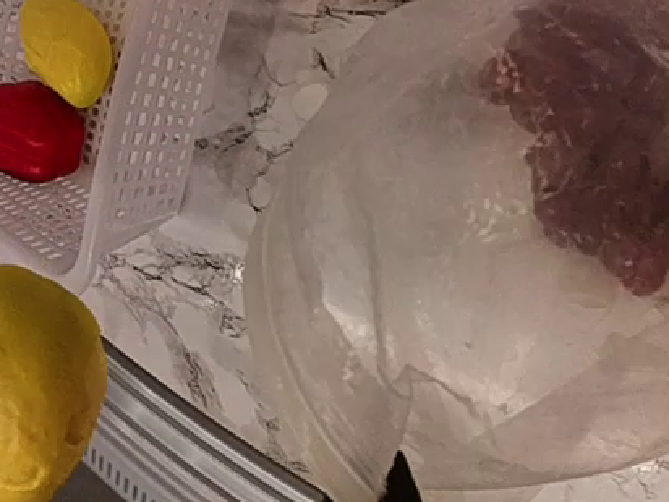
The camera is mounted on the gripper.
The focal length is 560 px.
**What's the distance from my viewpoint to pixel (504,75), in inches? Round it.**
10 in

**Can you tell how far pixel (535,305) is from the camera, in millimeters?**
270 mm

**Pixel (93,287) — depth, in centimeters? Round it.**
42 cm

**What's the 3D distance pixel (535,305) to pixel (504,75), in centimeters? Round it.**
12 cm

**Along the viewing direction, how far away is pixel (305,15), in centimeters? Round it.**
31 cm

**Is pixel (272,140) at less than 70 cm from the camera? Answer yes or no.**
yes

